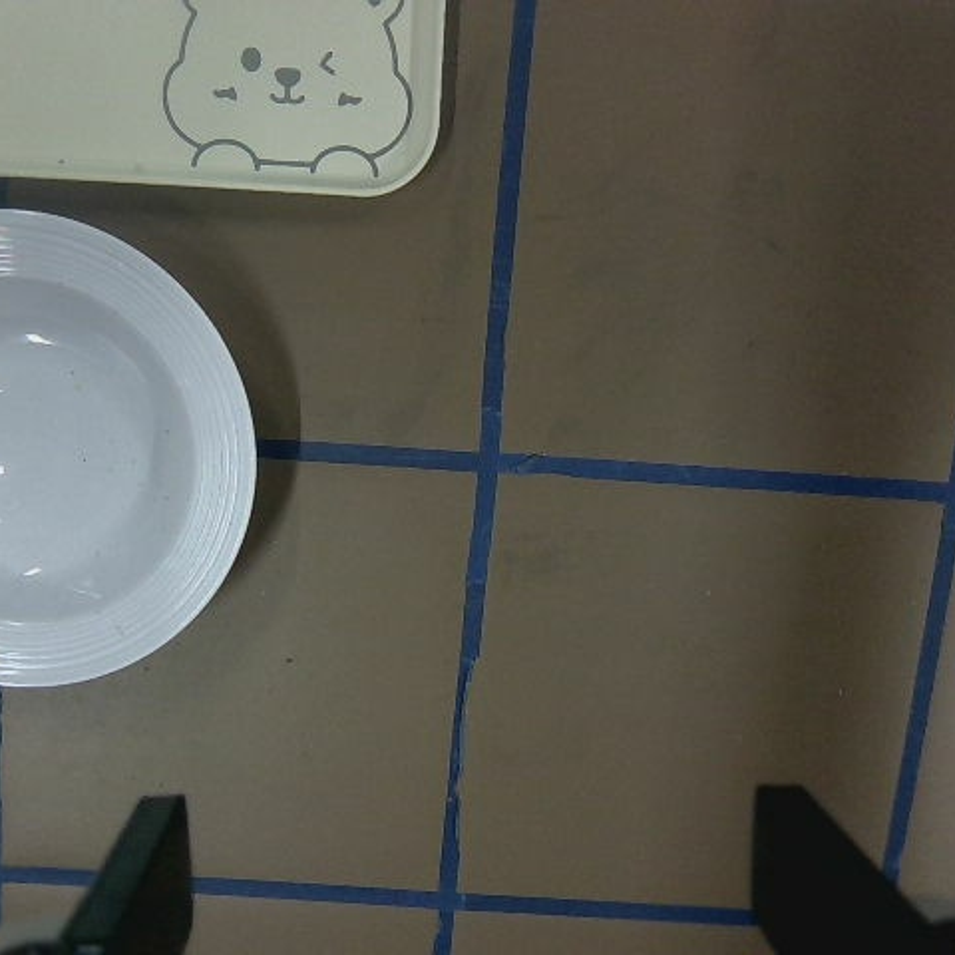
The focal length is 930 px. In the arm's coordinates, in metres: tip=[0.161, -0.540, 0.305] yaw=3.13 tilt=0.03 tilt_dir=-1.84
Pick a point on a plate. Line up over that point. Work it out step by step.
Plate: pixel (14, 436)
Where the gripper would land: (418, 539)
Gap right in the picture: about -0.197 m
Gap up in the picture: about 0.058 m
Picture right, in the arm's axes = (cos(yaw), sin(yaw)) = (cos(3.13), sin(3.13)) = (-1.000, 0.012)
Picture up, in the arm's axes = (-sin(yaw), cos(yaw)) = (-0.012, -1.000)
Move = gap right * picture right + gap up * picture up = -0.197 * (-1.000, 0.012) + 0.058 * (-0.012, -1.000) = (0.196, -0.060) m
New position = tip + move = (0.161, -0.540) + (0.196, -0.060) = (0.357, -0.600) m
Length of the move = sqrt(0.196^2 + (-0.060)^2) = 0.205 m
Already lined up (within 0.02 m)? 0.205 >= 0.02, so no
